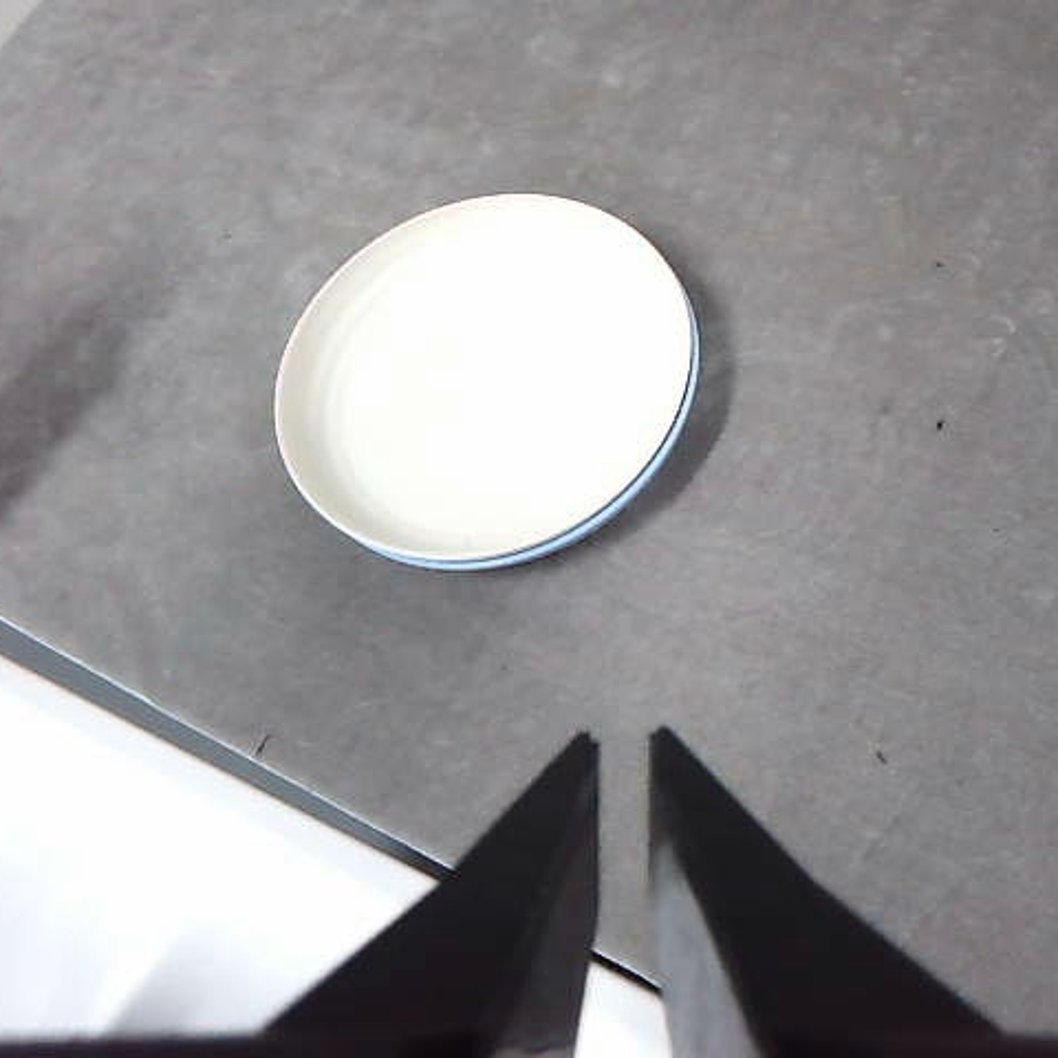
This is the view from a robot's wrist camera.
[request] What does the white plate @ (486, 375) measure across in mm?
[reply] 197 millimetres.
[request] What depth would a depth sensor at the camera report for the white plate @ (486, 375) in mm?
[reply] 489 millimetres.
